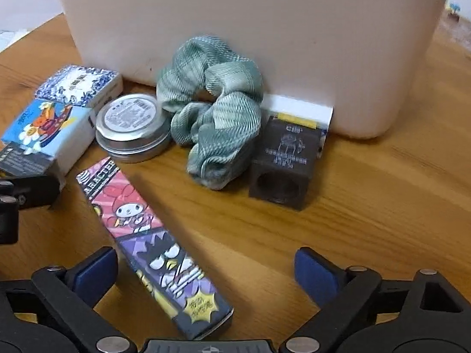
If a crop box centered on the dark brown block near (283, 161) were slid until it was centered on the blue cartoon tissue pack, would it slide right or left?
Left.
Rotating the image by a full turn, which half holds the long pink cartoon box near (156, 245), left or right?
Left.
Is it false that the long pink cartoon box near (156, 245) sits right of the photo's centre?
Yes.
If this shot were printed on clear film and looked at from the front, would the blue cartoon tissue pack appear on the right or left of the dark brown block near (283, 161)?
Left.
